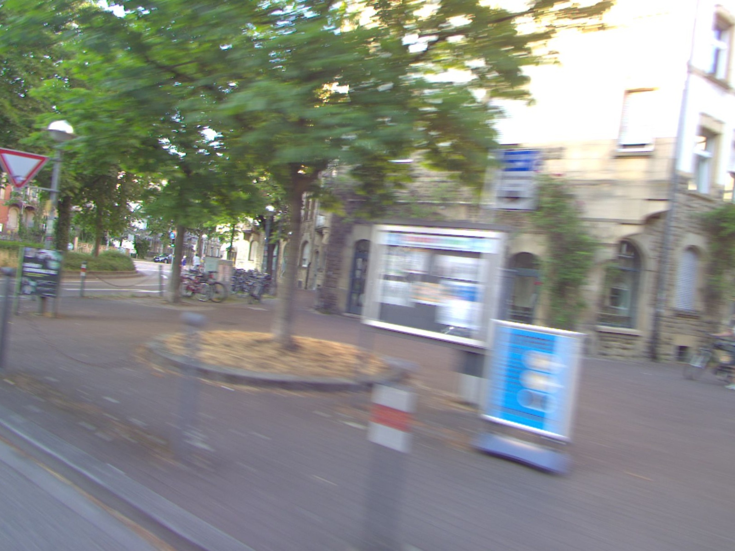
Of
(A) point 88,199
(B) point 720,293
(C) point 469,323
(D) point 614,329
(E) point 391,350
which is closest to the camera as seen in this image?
(C) point 469,323

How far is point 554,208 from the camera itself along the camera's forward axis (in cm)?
1268

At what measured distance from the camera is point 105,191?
74.8ft

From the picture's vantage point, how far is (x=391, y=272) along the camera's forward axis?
192 inches

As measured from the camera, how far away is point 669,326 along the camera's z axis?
46.2 ft

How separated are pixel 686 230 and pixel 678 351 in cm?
375

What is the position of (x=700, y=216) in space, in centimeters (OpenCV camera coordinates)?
(1063, -180, 1438)

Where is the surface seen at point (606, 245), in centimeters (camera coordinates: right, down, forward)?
(646, -78, 1218)

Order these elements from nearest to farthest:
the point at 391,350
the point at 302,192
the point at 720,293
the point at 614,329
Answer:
the point at 302,192, the point at 391,350, the point at 614,329, the point at 720,293

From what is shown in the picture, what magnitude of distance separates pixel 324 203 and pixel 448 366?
12.6 ft

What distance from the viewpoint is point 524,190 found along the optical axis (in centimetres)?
553

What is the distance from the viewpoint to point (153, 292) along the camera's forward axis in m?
17.9

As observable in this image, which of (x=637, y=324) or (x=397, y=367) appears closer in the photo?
(x=397, y=367)

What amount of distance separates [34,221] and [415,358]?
71.3 meters

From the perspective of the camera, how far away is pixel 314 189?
23.3 feet

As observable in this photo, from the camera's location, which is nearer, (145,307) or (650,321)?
(145,307)

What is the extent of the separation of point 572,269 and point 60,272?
38.8 feet

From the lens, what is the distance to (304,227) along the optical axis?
7.19 metres

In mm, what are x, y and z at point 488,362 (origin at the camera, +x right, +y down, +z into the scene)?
(1134, 781, 4211)

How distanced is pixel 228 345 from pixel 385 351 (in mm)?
3785

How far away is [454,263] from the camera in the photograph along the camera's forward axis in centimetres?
450

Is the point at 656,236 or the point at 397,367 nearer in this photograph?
the point at 397,367

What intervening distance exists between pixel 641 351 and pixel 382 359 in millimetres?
10030
